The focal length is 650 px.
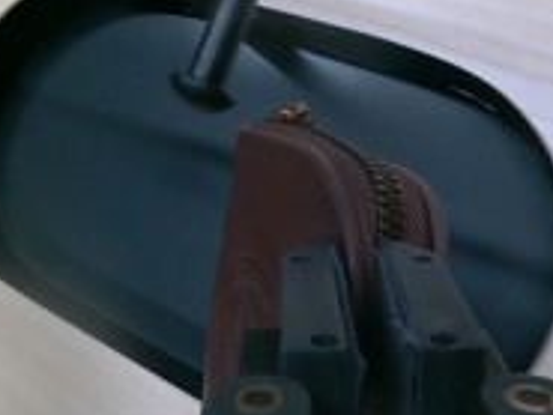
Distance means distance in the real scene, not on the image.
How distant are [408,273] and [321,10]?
0.21 meters

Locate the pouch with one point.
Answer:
(303, 207)

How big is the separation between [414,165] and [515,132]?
1.57 inches

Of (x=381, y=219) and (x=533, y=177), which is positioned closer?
(x=381, y=219)

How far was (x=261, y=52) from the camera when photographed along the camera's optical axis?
28.3 cm

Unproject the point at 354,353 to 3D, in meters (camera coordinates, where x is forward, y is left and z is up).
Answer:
(0.078, -0.010, -0.018)

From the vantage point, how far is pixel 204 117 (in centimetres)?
30.2

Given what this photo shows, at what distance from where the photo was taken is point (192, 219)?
296mm

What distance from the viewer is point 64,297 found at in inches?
12.49

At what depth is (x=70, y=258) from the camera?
0.32 m

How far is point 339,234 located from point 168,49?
0.703 ft

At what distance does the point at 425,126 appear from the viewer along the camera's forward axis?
10.18 inches

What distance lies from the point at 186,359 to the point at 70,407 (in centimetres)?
6.8

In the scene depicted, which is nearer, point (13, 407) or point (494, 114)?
point (494, 114)

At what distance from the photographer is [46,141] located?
0.34 m

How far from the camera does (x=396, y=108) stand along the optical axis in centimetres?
26.5

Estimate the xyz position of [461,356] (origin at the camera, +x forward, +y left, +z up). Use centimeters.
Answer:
(7.6, -2.2, -1.8)

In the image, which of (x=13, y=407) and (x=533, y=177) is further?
(x=13, y=407)

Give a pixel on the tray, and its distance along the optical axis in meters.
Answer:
[70,168], 0.330 meters
